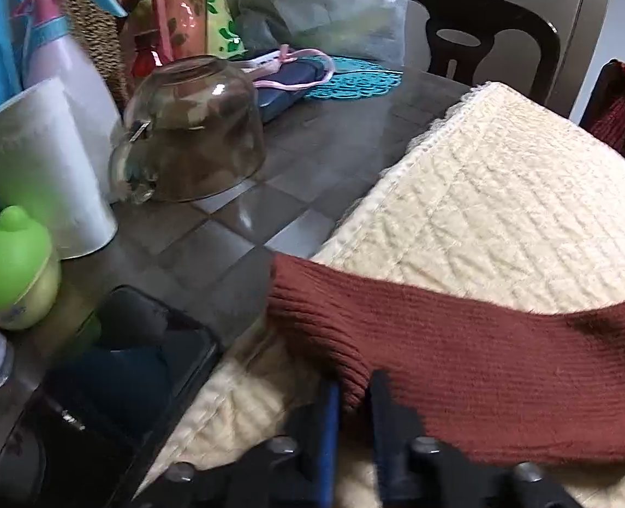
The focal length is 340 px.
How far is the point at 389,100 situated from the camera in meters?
0.36

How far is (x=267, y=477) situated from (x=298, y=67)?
36.3 centimetres

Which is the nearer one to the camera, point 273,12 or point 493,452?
point 493,452

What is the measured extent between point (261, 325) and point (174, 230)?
9.6 centimetres

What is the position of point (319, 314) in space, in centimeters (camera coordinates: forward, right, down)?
(12.0, 0.2, 2.2)

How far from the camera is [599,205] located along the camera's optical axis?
0.761 feet

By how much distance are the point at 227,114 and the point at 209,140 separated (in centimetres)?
2.0

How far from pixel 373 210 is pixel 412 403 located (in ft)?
0.37

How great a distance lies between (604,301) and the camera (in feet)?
0.51

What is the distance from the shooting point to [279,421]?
0.370ft

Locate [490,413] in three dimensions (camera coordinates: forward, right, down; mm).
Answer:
(107, 69, 62)

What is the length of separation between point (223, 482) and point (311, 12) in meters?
0.57

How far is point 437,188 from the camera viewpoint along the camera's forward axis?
8.51 inches

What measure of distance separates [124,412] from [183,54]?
415mm

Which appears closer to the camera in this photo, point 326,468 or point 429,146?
point 326,468

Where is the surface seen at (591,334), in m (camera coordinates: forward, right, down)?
(0.121, 0.138, 0.036)

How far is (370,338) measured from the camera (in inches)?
5.19

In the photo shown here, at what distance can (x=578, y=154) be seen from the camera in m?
0.31

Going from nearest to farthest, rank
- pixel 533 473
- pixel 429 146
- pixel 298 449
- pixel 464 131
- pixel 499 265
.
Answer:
1. pixel 533 473
2. pixel 298 449
3. pixel 499 265
4. pixel 429 146
5. pixel 464 131

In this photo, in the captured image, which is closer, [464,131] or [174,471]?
[174,471]

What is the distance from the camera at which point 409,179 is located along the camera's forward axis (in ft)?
0.70

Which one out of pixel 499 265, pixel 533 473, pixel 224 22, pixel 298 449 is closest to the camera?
pixel 533 473

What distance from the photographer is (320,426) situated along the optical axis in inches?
3.30
